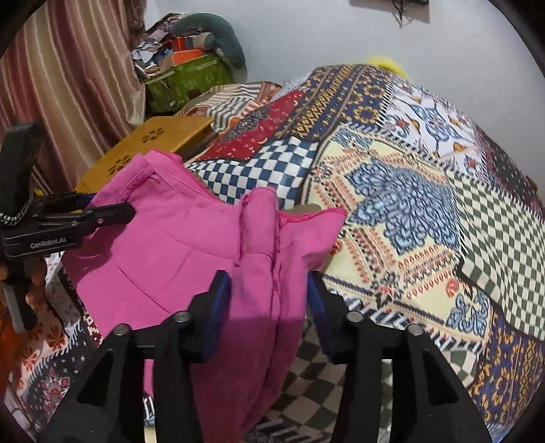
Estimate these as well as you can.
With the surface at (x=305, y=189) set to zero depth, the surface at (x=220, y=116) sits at 0.369 m.
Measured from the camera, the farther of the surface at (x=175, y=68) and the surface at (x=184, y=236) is the surface at (x=175, y=68).
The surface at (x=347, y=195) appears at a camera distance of 0.191 m.
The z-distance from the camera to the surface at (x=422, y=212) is 0.148 m.
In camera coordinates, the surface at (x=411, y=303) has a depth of 0.114 m.
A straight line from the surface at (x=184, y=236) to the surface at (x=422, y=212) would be 0.201 m long.
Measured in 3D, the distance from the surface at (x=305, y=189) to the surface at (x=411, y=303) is 0.149 m.
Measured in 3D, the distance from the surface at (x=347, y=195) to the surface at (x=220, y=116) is 0.549 m.
